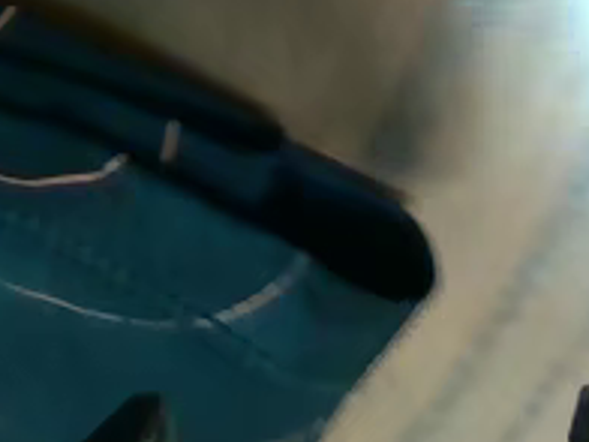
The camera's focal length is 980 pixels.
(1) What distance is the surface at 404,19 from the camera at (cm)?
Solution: 10.4
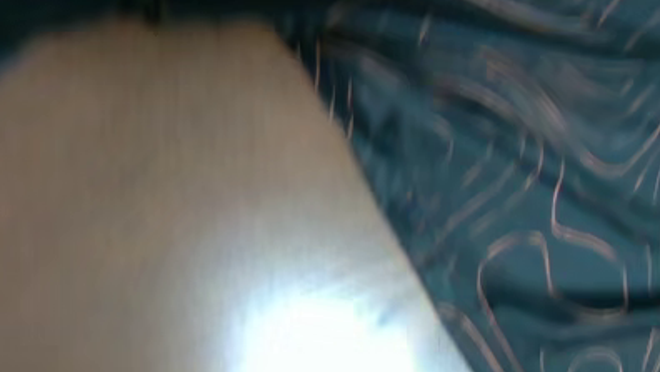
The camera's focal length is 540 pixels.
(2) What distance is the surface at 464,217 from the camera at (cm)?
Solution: 26.0
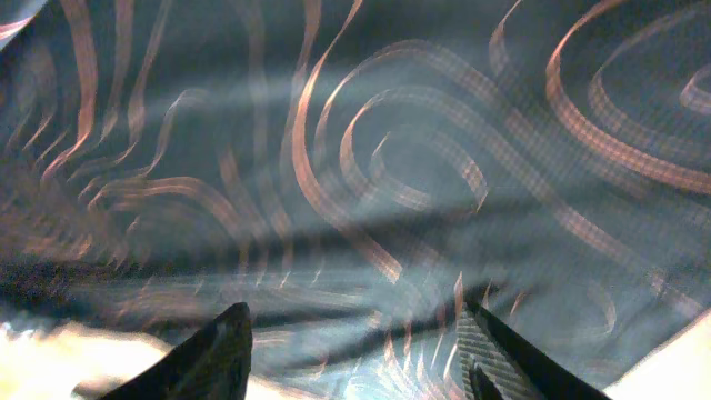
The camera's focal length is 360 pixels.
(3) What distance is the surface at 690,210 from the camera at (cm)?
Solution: 11.5
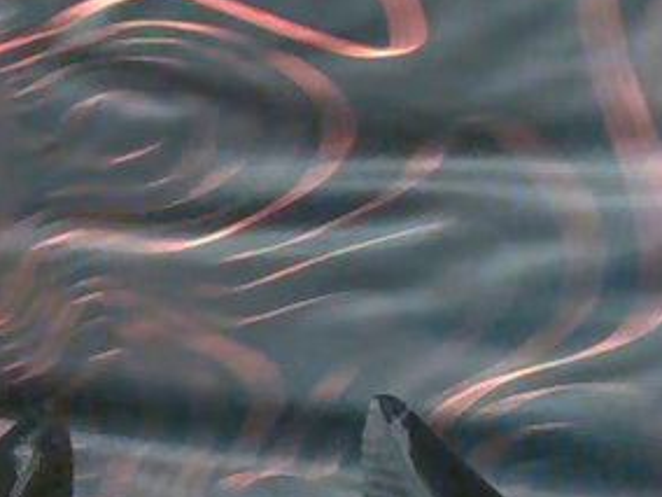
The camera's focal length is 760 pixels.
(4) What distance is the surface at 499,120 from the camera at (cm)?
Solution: 25.6
